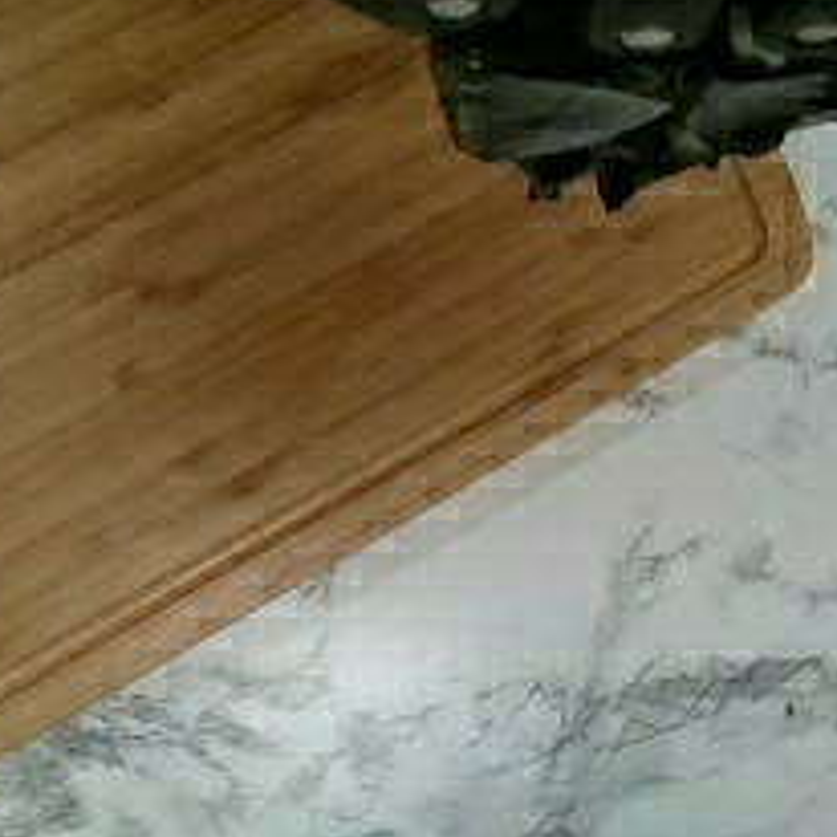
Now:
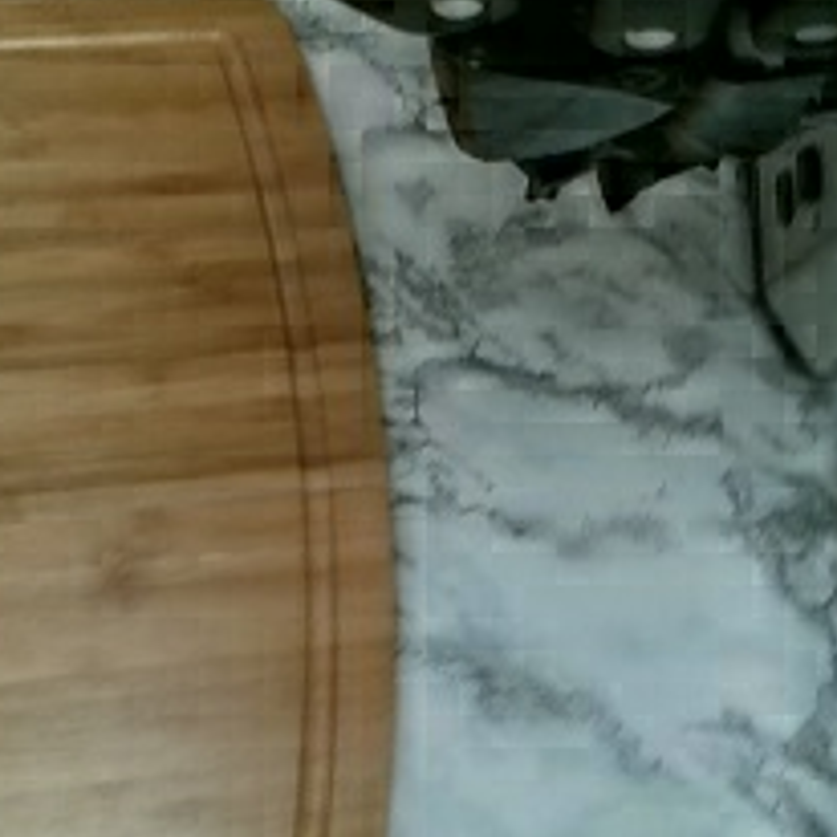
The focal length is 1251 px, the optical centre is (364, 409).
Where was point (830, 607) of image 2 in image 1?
out of view
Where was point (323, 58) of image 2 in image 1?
out of view
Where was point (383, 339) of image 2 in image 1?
out of view
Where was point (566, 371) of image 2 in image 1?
out of view
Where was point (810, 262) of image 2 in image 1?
out of view
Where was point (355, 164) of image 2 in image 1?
out of view
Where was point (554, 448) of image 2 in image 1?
out of view
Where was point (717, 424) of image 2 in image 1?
out of view
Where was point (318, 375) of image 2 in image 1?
out of view
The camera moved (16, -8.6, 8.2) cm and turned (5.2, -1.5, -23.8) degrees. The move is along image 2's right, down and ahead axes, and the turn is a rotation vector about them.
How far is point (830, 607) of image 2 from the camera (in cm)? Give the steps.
Same point in image 1: out of view, so can't triangulate
Depth by eye: about 39.2 cm
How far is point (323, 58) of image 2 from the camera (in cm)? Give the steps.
Same point in image 1: out of view, so can't triangulate
Depth by eye: about 41.8 cm
